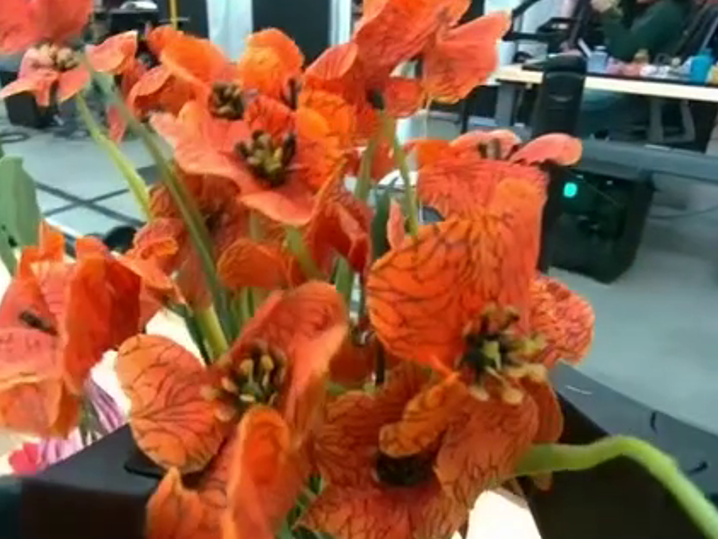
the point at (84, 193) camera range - 3.42 m
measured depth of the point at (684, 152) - 2.42 m
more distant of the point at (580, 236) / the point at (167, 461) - the point at (580, 236)
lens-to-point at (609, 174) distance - 2.53 m
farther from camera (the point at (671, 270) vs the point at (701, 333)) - the point at (671, 270)
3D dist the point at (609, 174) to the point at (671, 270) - 0.70 m
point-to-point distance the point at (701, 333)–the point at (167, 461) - 2.68 m
